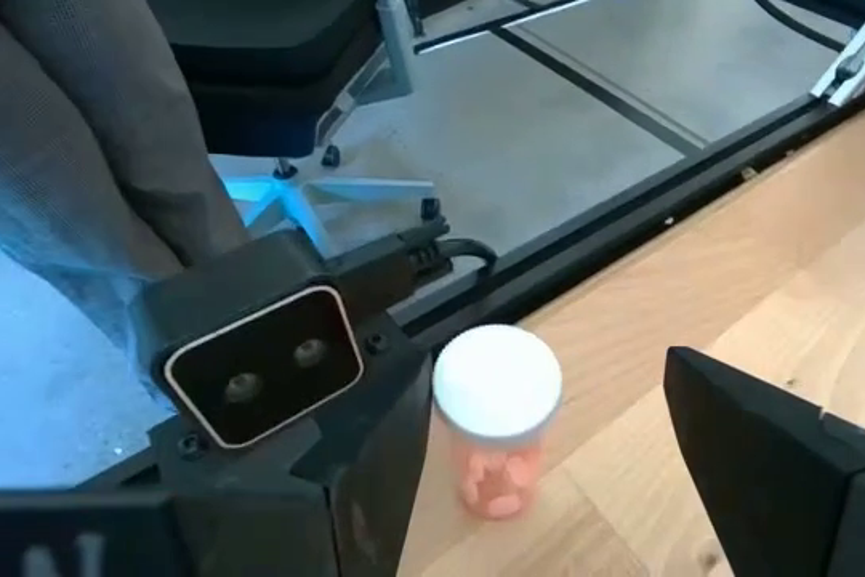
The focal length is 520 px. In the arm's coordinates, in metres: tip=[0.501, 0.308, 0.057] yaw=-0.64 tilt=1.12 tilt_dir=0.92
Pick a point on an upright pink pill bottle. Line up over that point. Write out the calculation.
Upright pink pill bottle: pixel (497, 420)
Where the gripper would land: (557, 372)
Gap right in the picture ≈ -0.012 m
Gap up in the picture ≈ -0.010 m
Picture right, in the arm's axes = (cos(yaw), sin(yaw)) = (cos(-0.64), sin(-0.64)) = (0.802, -0.597)
Picture up, in the arm's axes = (-sin(yaw), cos(yaw)) = (0.597, 0.802)
Move = gap right × picture right + gap up × picture up = -0.012 × (0.802, -0.597) + (-0.010) × (0.597, 0.802) = (-0.016, -0.001) m
Target = tip + move = (0.501, 0.308) + (-0.016, -0.001) = (0.485, 0.307) m
Distance to move = √((-0.016)² + (-0.001)²) = 0.016 m
Lined up before moving (within 0.02 m)? 0.016 < 0.02, so yes
